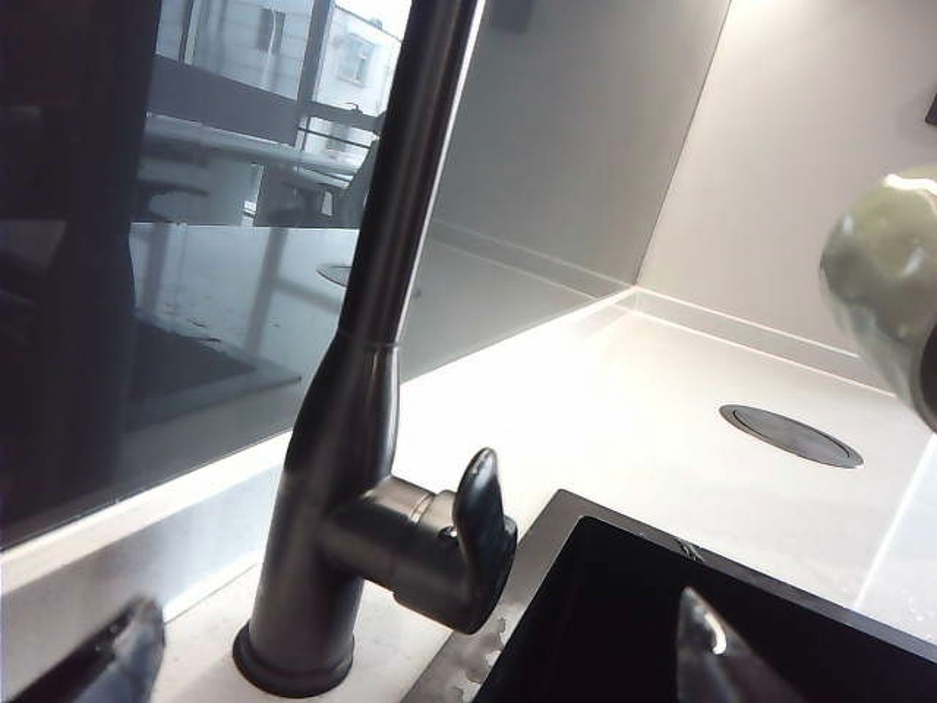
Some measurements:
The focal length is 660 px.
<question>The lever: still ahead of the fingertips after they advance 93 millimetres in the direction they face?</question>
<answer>no</answer>
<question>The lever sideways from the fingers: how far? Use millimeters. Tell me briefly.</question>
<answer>I'd say 8 millimetres to the right.</answer>
